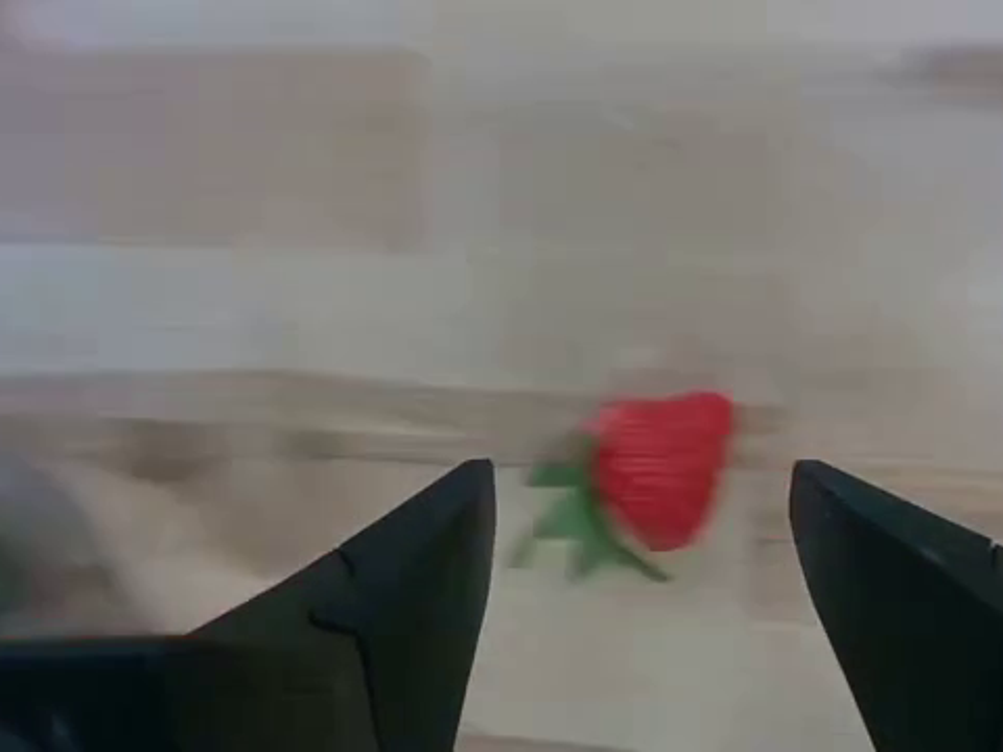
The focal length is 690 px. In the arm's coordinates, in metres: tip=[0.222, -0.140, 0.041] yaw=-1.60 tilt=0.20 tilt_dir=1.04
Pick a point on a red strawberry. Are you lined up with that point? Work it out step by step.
Red strawberry: at (663, 437)
Spot straight below the gripper: (674, 429)
Offset right in the image ≈ -0.002 m
Offset up in the image ≈ -0.001 m
Image right, in the arm's axes = (cos(yaw), sin(yaw)) = (cos(-1.60), sin(-1.60)) = (-0.029, -1.000)
Image up, in the arm's axes = (-sin(yaw), cos(yaw)) = (1.000, -0.029)
Move = offset right × image right + offset up × image up = -0.002 × (-0.029, -1.000) + (-0.001) × (1.000, -0.029) = (-0.001, 0.002) m
Target = tip + move = (0.222, -0.140) + (-0.001, 0.002) = (0.221, -0.138) m
Length of the move = √((-0.001)² + 0.002²) = 0.002 m
Lined up (within 0.02 m)? 0.002 < 0.02, so yes
